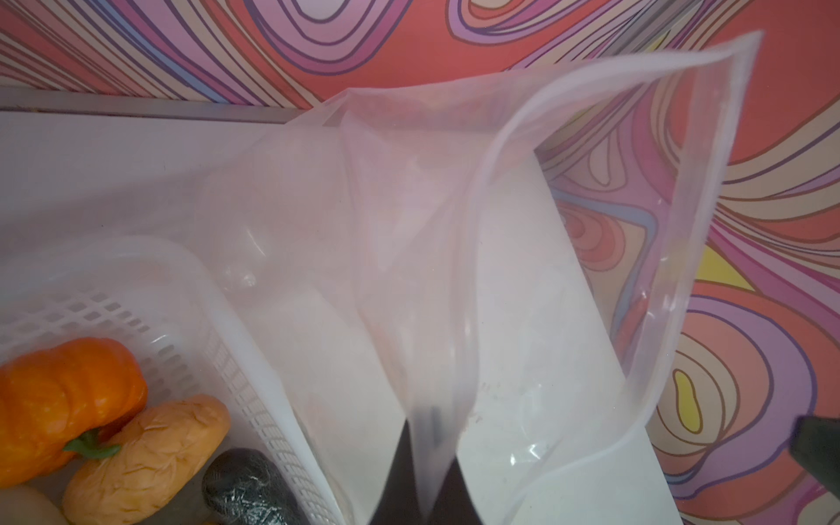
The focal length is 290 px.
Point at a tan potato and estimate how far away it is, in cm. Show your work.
Position in the image: (120, 487)
Opposite edges: (118, 433), (176, 493)
Apparent span = sqrt((176 - 118)^2 + (493 - 433)^2) = 83 px
Real span: about 5.1 cm
Distance = focal length * real span / apparent span = 290 * 5.1 / 83 = 17.8 cm
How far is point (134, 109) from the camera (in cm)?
30.6
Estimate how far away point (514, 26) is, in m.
0.391
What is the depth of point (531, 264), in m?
0.503
